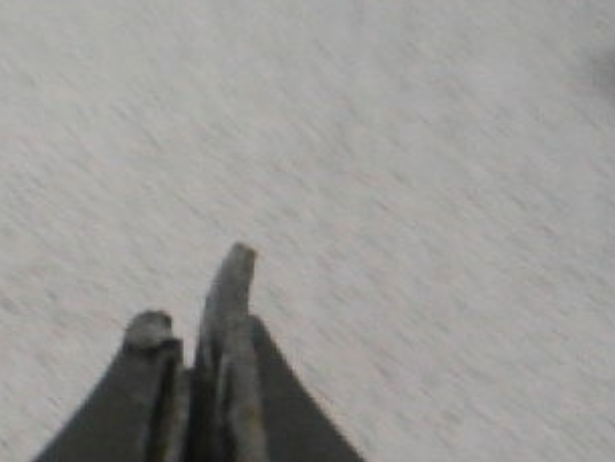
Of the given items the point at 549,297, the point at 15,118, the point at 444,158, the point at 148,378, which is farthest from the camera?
the point at 15,118

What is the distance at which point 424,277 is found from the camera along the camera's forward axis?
43.8 centimetres

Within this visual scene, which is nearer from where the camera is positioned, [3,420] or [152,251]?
[3,420]

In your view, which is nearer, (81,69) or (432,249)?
(432,249)

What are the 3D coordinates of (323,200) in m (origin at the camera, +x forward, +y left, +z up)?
(0.478, -0.008, 0.015)

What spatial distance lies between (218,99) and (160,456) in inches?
18.38

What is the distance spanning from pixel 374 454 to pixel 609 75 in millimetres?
278

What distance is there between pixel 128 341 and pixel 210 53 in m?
0.489

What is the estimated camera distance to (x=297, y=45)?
0.585 metres

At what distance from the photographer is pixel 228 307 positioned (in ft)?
0.398

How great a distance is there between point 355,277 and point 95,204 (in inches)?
5.34

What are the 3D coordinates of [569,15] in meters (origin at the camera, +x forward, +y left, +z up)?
(0.597, -0.154, 0.128)

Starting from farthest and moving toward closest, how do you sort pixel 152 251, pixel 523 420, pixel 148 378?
pixel 152 251 > pixel 523 420 > pixel 148 378

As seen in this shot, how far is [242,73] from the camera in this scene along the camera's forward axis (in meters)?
0.565

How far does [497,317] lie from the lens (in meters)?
0.419

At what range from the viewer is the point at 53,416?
0.385 m

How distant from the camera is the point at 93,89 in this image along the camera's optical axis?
0.558m

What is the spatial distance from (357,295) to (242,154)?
11.6cm

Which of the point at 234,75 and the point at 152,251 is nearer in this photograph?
the point at 152,251

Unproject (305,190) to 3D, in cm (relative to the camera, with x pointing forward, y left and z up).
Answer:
(48.4, 0.1, 2.0)

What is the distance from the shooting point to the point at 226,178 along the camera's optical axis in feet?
1.617

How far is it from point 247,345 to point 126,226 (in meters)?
0.370

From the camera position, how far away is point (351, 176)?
49.1 cm
